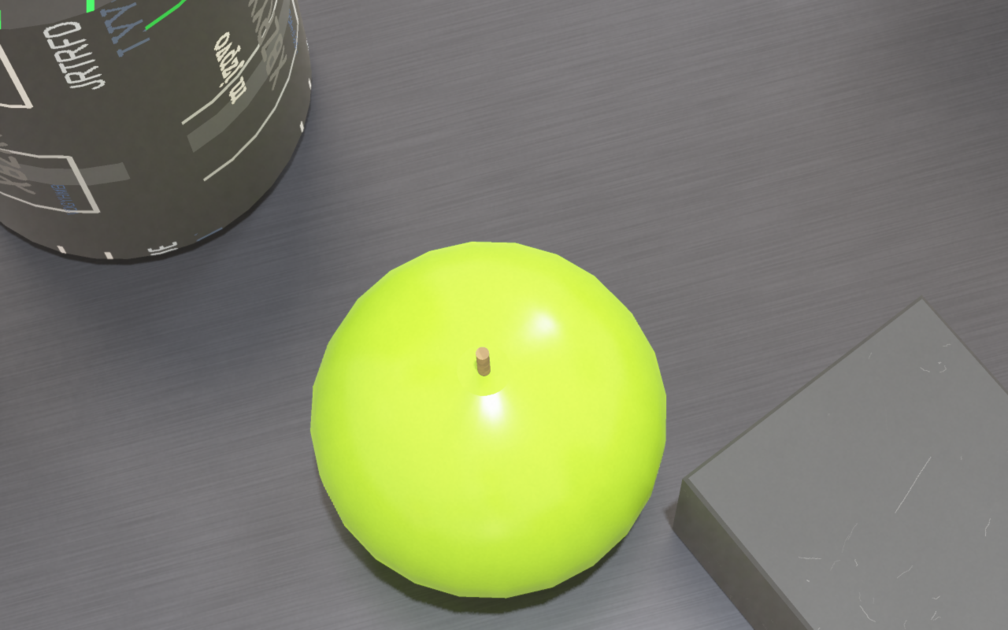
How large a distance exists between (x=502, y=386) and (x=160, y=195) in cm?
9.3

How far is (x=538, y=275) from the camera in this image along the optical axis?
0.440 metres

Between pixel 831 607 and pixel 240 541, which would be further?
pixel 240 541

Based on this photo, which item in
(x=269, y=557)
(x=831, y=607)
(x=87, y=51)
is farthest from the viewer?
(x=269, y=557)

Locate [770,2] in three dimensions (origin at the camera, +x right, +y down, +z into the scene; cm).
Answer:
(6.1, -7.2, 52.3)

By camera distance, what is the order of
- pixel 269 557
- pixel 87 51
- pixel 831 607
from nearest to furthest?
pixel 87 51 < pixel 831 607 < pixel 269 557

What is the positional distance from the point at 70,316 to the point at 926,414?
0.616 feet

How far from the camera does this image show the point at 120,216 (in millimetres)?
476

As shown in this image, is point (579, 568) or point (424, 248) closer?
point (579, 568)

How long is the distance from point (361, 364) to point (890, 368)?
4.10 inches

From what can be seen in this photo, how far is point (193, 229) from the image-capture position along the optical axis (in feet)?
1.619

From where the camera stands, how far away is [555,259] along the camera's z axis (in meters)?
0.450

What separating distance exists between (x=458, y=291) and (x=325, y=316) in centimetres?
7.2

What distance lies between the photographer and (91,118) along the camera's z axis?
43.0 centimetres

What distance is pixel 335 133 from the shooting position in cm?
51.4

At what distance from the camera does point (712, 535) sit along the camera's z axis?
1.483ft

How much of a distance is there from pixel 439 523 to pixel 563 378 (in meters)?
0.036

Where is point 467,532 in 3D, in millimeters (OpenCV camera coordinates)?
(-7, 41, 428)

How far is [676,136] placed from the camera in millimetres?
512

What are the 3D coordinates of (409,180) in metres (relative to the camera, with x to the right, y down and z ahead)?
(-0.021, -0.030, 0.510)

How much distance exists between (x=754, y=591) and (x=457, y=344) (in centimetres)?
8.0

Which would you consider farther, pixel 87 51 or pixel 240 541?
pixel 240 541

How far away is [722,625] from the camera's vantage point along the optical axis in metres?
0.476
